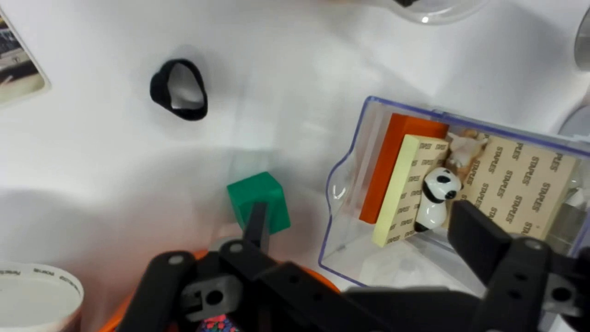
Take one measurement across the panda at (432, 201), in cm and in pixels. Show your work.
True span ≈ 5.4 cm
Edges: (417, 231), (449, 171)
Span in the image = sqrt((449 - 417)^2 + (231 - 171)^2) = 68 px
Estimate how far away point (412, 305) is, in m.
0.090
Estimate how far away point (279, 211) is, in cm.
21.1
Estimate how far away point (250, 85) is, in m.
0.205
